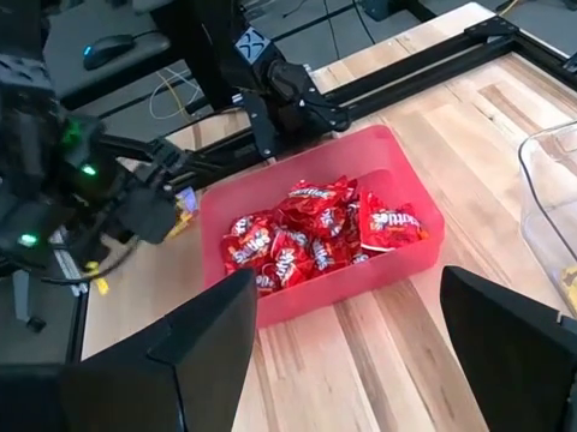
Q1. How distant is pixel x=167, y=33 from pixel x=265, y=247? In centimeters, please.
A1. about 68.1 centimetres

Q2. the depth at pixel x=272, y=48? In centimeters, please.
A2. about 51.6 centimetres

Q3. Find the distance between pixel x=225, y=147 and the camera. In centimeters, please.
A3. about 64.6 centimetres

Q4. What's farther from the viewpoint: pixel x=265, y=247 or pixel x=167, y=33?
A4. pixel x=167, y=33

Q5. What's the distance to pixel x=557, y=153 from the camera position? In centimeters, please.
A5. about 44.4 centimetres

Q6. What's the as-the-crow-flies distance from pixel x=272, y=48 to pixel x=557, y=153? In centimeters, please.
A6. about 38.1 centimetres

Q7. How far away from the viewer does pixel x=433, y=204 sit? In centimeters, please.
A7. about 37.8 centimetres

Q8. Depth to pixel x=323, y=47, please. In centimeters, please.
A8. about 252.5 centimetres

